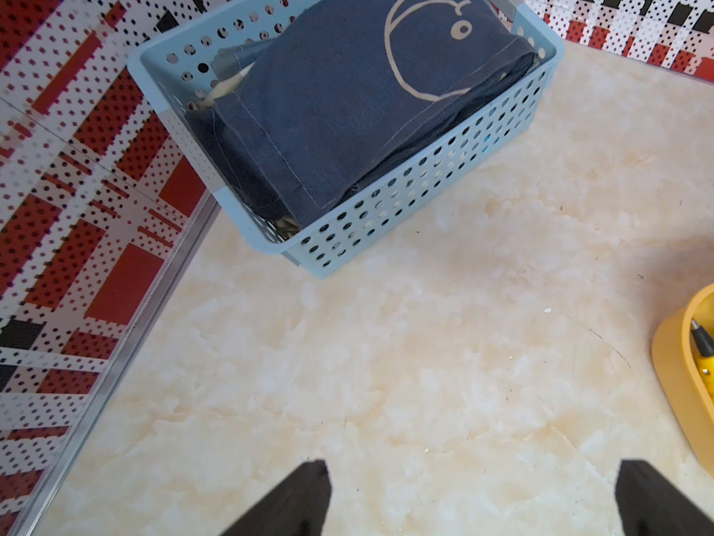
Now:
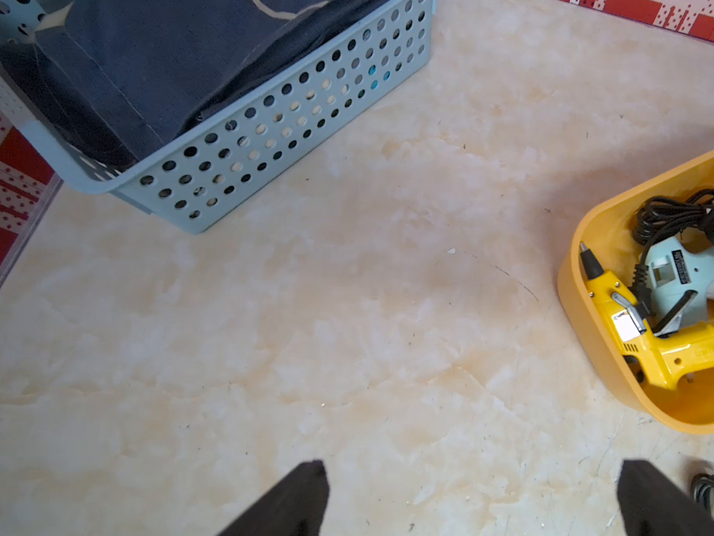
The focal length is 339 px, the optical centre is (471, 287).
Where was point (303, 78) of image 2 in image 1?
[437, 151]
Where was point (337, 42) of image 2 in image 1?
[470, 121]
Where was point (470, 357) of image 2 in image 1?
[564, 417]
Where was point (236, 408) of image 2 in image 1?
[350, 445]
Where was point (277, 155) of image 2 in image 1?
[399, 212]
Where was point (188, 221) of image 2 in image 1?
[320, 269]
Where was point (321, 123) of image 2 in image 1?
[437, 184]
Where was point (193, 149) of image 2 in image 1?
[344, 214]
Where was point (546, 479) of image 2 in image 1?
out of view
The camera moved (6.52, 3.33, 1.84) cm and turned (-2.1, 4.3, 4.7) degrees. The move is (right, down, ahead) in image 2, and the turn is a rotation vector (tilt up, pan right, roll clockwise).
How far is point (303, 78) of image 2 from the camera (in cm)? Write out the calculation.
In image 1: (437, 151)
Lens distortion: small, but non-square pixels can throw off triangulation
Estimated depth ~ 24.6 cm
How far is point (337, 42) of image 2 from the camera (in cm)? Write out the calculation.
In image 1: (470, 121)
Lens distortion: small, but non-square pixels can throw off triangulation
Estimated depth ~ 23.8 cm
